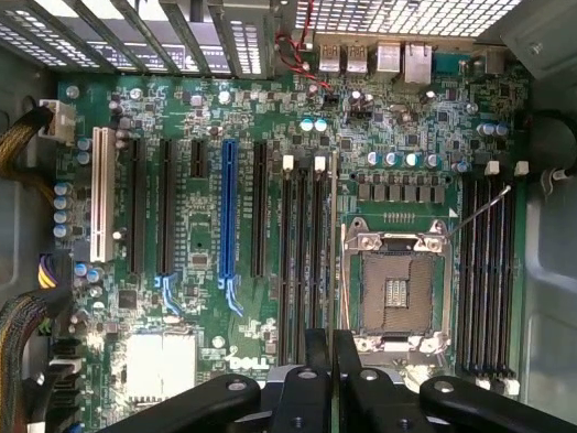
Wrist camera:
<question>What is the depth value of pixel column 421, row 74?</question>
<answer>Approx. 26.5 centimeters</answer>
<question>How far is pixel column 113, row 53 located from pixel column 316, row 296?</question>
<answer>Approx. 19.7 centimeters</answer>
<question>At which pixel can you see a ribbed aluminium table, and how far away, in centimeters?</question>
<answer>No ribbed aluminium table in view, so I can't say.</answer>
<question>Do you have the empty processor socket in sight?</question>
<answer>Yep</answer>
